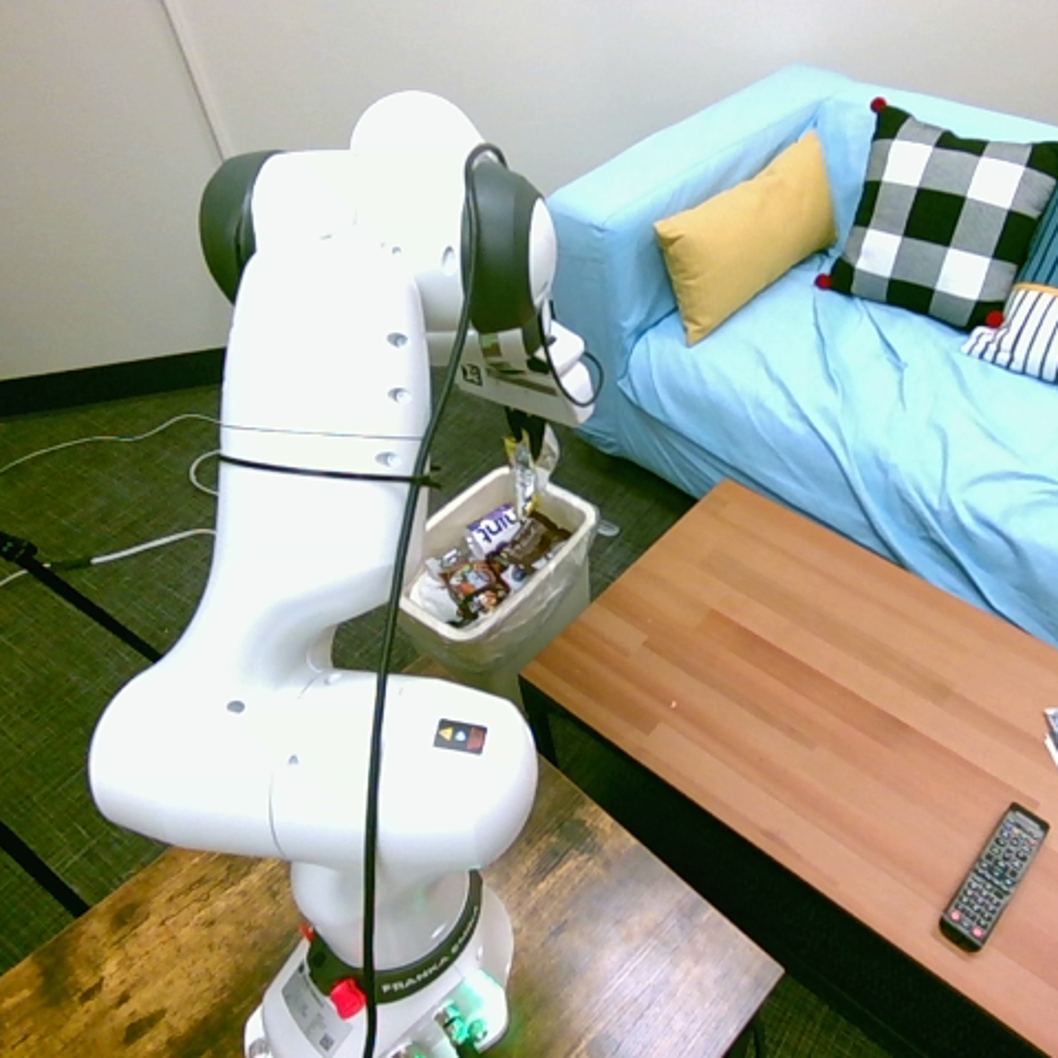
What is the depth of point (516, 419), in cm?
115.9
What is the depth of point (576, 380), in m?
1.065
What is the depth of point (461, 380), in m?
1.154
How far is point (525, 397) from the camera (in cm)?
111.2
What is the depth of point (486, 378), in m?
1.127
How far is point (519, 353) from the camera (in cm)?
94.6
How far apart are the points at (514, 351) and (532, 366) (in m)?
0.104
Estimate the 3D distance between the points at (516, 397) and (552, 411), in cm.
5.5
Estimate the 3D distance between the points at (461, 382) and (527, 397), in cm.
10.9
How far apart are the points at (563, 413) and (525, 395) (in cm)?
5.7
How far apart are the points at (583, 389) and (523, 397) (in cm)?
8.7
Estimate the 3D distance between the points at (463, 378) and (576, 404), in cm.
17.9
